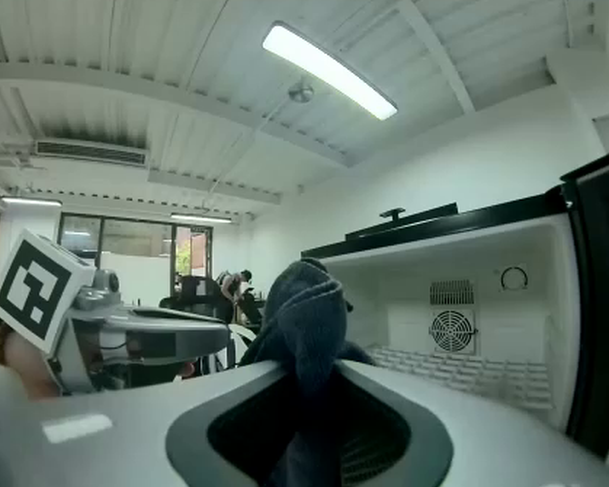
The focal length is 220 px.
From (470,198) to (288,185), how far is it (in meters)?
2.98

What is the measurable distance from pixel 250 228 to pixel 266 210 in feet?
1.85

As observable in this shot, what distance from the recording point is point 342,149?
2.93 metres

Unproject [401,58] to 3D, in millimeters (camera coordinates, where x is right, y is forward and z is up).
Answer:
(798, 1452, 1579)

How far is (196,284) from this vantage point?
51.45 inches

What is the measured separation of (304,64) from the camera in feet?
3.97

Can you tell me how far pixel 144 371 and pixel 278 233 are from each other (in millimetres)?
4191

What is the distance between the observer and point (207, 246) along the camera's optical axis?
446.4 cm

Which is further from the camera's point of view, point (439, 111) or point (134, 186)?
point (134, 186)

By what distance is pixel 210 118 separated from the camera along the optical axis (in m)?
1.94

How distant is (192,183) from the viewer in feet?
11.39

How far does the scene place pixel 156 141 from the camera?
2.41 metres

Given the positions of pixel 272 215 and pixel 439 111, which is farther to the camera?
pixel 272 215

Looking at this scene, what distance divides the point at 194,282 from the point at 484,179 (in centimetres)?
253.4

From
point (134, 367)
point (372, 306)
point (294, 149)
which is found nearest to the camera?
point (134, 367)

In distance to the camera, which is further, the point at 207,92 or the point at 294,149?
the point at 294,149

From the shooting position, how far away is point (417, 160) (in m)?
2.24

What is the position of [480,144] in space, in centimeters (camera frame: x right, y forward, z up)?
(169.6, 168.1, 98.9)

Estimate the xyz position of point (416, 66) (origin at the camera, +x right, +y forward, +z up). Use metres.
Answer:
(0.953, 1.495, 1.571)

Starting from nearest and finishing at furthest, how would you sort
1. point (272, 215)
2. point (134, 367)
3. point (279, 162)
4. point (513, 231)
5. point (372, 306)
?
point (134, 367) < point (513, 231) < point (372, 306) < point (279, 162) < point (272, 215)

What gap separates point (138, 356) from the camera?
12.6cm

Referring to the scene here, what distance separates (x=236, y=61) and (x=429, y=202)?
2.25 metres

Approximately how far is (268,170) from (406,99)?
226.8cm
